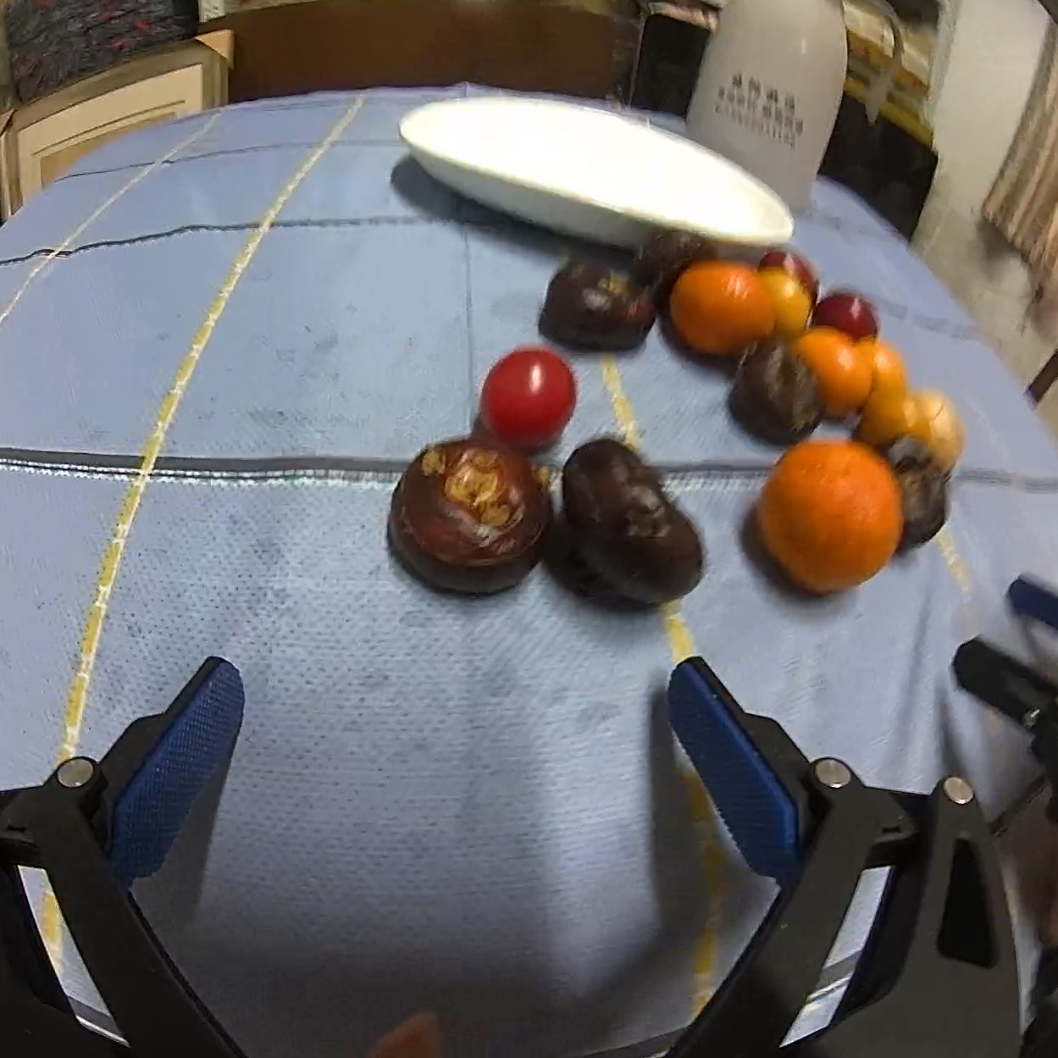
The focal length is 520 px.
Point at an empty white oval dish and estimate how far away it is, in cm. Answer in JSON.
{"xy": [598, 178], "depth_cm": 30.0}
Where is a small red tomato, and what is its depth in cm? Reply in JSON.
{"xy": [528, 390], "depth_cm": 14.1}
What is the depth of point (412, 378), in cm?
17.3
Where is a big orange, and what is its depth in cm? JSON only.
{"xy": [831, 517], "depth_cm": 11.3}
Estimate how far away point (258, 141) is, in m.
0.338
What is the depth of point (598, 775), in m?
0.107
